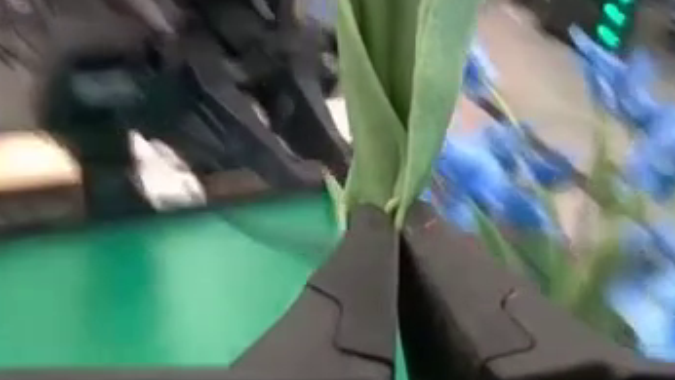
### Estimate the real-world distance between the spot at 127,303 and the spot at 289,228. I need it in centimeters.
I get 16.3 centimeters.

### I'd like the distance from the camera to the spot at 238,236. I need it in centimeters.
About 59.3 centimeters.

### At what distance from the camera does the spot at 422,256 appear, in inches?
I'd say 3.3 inches.

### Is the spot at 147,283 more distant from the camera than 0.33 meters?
yes

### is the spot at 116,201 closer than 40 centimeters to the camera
no

